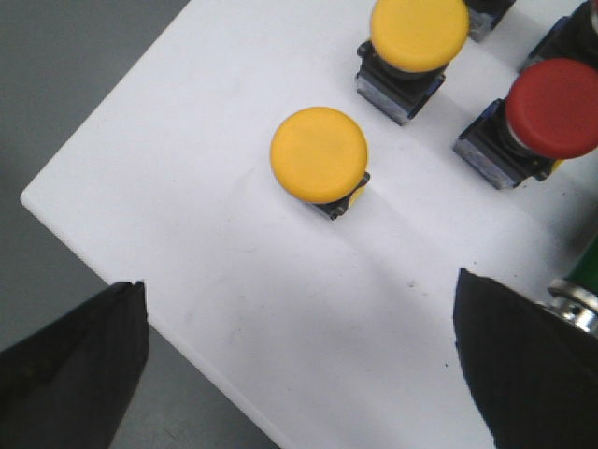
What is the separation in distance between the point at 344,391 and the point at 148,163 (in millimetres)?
160

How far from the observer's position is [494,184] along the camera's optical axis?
0.776 ft

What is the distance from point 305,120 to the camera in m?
0.176

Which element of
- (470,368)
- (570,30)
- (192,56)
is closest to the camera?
(470,368)

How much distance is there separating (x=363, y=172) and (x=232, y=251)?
0.100 m

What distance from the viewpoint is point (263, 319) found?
0.788 ft

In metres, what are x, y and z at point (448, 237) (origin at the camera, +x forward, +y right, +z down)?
(0.238, 0.077, 0.017)

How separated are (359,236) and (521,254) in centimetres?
8.2

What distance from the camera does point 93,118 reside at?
0.857 feet

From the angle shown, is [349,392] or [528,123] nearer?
[528,123]

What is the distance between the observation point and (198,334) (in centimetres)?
24.2

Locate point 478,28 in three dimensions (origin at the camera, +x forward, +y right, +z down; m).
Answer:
(0.240, 0.093, -0.091)

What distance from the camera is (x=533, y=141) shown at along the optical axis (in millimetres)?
171

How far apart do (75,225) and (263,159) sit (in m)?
0.110

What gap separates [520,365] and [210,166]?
7.74 inches

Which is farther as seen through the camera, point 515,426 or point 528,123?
point 528,123

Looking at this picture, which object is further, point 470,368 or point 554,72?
point 554,72

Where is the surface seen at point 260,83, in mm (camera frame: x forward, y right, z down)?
(257, -22, -67)

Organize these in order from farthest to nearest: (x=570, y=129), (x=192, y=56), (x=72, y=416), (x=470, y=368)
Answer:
1. (x=192, y=56)
2. (x=570, y=129)
3. (x=470, y=368)
4. (x=72, y=416)

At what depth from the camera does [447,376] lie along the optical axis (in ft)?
0.754

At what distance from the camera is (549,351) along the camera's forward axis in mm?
78

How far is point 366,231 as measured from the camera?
0.242 meters

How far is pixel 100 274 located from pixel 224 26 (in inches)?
6.08
